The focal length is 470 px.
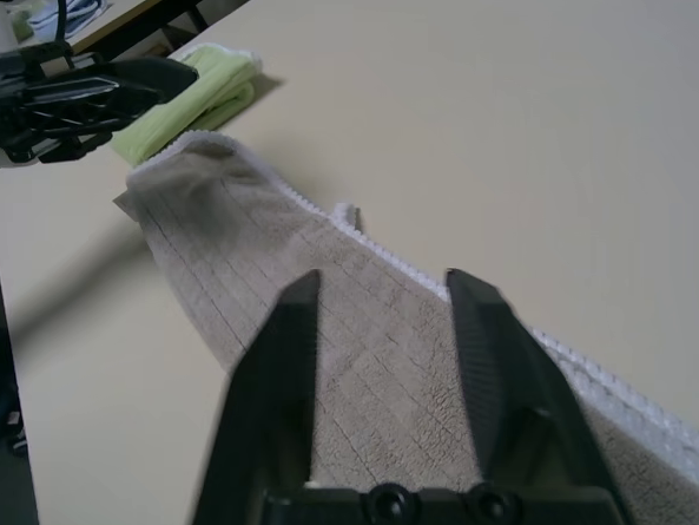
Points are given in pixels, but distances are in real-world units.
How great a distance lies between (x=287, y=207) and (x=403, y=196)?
0.280ft

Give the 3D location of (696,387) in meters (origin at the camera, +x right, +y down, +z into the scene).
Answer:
(0.148, 0.053, 0.197)

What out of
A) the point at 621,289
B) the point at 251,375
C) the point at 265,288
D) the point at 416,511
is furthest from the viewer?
the point at 265,288

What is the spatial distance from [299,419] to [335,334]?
184 millimetres

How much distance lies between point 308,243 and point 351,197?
45mm

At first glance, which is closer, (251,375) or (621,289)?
(251,375)

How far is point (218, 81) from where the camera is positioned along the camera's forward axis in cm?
44.3

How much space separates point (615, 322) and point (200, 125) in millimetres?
394

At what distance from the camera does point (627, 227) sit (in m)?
0.24

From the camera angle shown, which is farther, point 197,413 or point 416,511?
point 197,413

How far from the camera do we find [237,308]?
12.05 inches

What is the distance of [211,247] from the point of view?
0.34 metres

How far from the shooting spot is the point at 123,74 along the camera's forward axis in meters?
0.30

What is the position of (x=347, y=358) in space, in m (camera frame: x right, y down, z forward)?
(-0.001, 0.054, 0.261)

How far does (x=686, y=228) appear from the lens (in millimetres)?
230

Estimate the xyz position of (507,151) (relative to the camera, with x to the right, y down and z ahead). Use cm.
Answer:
(9.9, -7.0, 29.2)

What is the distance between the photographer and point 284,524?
0.06 m

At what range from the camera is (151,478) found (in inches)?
10.24

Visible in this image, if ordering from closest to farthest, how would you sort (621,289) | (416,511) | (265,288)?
(416,511)
(621,289)
(265,288)

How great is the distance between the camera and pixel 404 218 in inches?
11.59

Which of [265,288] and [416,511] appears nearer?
[416,511]

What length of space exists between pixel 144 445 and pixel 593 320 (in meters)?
0.26

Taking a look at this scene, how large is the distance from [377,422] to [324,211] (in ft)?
0.49
